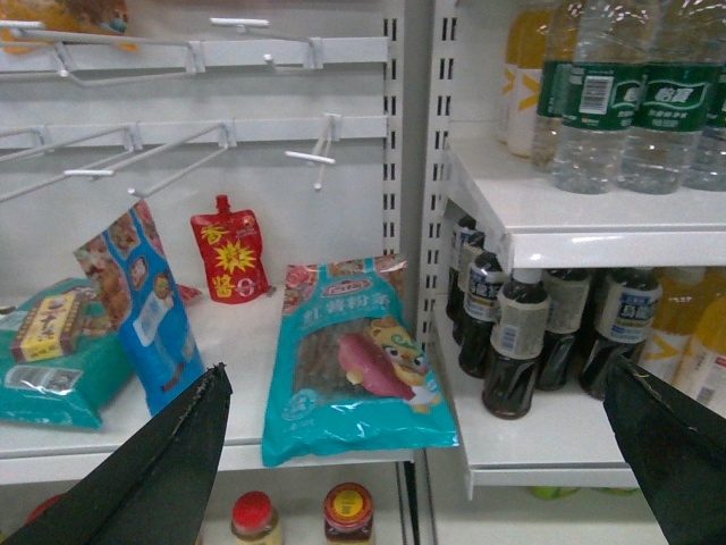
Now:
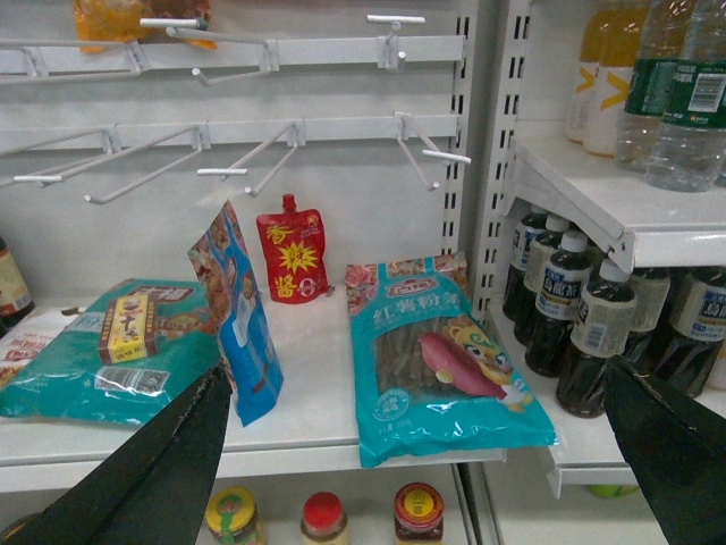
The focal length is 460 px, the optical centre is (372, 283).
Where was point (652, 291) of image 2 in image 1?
[571, 292]
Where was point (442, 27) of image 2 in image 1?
[371, 29]
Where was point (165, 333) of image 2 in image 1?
[87, 332]
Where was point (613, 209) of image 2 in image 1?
[503, 210]
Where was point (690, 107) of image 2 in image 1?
[581, 109]
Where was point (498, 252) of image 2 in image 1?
[440, 253]
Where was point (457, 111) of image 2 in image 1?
[391, 112]
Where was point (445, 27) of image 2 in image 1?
[373, 29]
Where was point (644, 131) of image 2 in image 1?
[553, 132]
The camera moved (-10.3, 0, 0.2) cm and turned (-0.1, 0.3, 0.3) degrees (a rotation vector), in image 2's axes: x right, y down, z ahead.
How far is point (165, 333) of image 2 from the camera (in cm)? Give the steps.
Match in image 1: (87, 332)
Lens distortion: small
Corrected for the turn = (87, 332) rotated by (0.1, -0.3, -0.3) degrees = (84, 333)
Shift in x = 84 - 165 = -81 px
Pixels from centre = 84 - 372 = -288 px
Depth = (focal length · move right - pixels from centre · move ahead) / shift = (460 · (-10.3) - (-288) · 0.2) / (-81) = (-4738 - (-57.6)) / (-81) = -4680.4 / (-81) = 57.8 cm
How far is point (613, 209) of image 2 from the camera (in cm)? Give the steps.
Match in image 1: (503, 210)
Lens distortion: small
Corrected for the turn = (503, 210) rotated by (0.1, -0.3, -0.3) degrees = (500, 209)
Shift in x = 500 - 613 = -113 px
Pixels from centre = 500 - 372 = 128 px
Depth = (focal length · move right - pixels from centre · move ahead) / shift = (460 · (-10.3) - 128 · 0.2) / (-113) = (-4738 - 25.6) / (-113) = -4763.6 / (-113) = 42.2 cm
